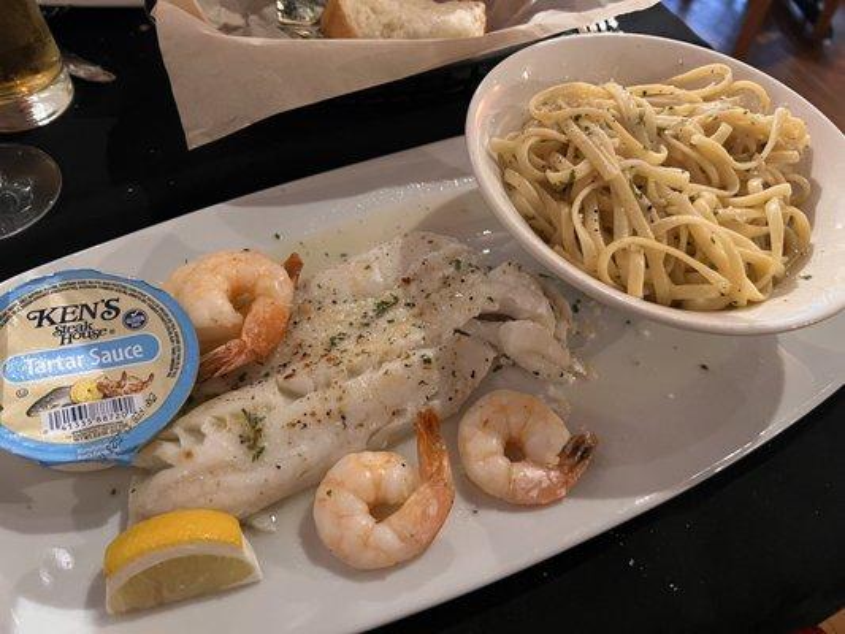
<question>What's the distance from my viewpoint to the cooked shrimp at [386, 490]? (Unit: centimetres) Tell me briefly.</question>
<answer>I'd estimate 39.9 centimeters.</answer>
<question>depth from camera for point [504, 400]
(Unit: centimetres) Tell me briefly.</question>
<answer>I'd say 42.2 centimeters.</answer>
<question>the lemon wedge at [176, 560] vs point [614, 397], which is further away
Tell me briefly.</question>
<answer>I think point [614, 397].</answer>
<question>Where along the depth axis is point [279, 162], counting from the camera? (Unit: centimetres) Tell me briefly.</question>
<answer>Roughly 52.0 centimeters from the viewpoint.</answer>
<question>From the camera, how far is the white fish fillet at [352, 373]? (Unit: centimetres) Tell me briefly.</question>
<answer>It's roughly 43.5 centimeters from the lens.</answer>
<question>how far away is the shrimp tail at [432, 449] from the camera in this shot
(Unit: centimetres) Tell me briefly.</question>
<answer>I'd say 41.2 centimeters.</answer>
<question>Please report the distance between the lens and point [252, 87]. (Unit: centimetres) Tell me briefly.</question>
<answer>Depth: 49.9 centimeters.</answer>
